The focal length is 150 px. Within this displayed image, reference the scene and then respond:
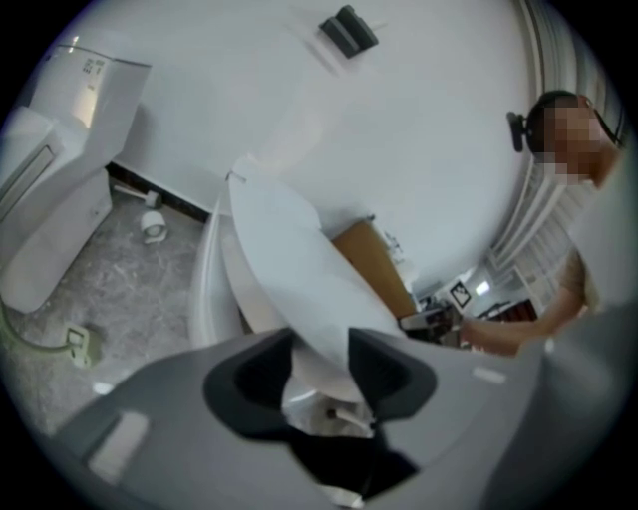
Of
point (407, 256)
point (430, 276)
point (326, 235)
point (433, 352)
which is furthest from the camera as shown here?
point (430, 276)

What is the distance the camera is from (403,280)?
2.469ft

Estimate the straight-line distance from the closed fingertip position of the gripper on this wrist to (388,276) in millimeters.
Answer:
670

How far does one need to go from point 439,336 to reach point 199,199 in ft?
3.405

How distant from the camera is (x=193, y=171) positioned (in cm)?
50.1

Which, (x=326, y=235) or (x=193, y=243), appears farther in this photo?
(x=326, y=235)

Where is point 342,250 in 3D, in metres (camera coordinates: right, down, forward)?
(0.142, -0.031, 0.952)

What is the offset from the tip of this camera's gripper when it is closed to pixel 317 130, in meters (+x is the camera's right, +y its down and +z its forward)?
(-0.019, -0.564, 0.400)

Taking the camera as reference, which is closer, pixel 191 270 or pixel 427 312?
pixel 427 312

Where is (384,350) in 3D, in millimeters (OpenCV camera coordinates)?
(36, 53, 72)

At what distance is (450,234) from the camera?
4.473 feet

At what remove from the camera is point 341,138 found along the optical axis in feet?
1.810

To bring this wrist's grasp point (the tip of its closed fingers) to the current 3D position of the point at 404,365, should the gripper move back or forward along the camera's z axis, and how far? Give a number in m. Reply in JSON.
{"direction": "back", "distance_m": 0.054}

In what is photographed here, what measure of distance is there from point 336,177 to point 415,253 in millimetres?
1324

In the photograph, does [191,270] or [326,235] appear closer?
[191,270]

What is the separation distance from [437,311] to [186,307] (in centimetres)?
81.1

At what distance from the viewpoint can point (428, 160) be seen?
2.210ft

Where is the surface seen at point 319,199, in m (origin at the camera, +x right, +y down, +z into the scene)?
(-0.004, -0.303, 0.786)

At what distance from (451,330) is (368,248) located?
0.622 meters

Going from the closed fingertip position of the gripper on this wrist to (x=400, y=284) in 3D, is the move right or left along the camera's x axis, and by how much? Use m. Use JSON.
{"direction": "right", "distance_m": 0.364}

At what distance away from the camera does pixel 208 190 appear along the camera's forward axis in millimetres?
593

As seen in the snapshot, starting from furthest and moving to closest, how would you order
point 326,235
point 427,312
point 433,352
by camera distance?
1. point 326,235
2. point 427,312
3. point 433,352

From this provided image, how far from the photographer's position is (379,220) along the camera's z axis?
1003 mm

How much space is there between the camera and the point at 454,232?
53.35 inches

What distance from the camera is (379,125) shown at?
514 mm

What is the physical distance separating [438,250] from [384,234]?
123.7 centimetres

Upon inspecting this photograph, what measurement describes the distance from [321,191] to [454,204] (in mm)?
1171
